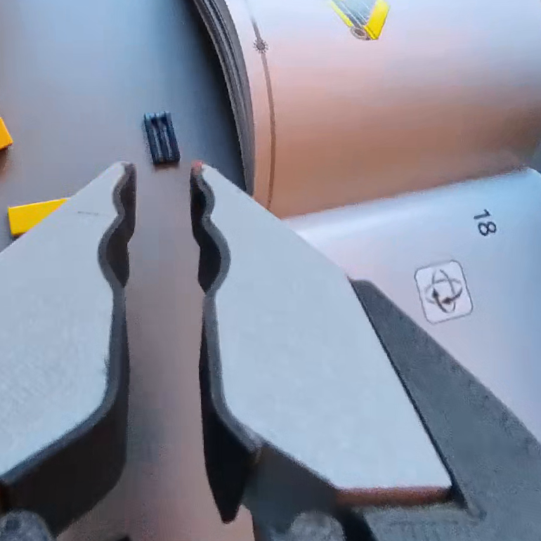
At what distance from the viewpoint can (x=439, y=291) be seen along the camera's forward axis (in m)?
0.181

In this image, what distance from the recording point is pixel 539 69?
0.602 ft

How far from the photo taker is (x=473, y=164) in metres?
0.193

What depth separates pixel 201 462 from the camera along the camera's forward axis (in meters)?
0.152

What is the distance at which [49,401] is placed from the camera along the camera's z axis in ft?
0.234

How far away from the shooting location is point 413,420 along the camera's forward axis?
79 mm
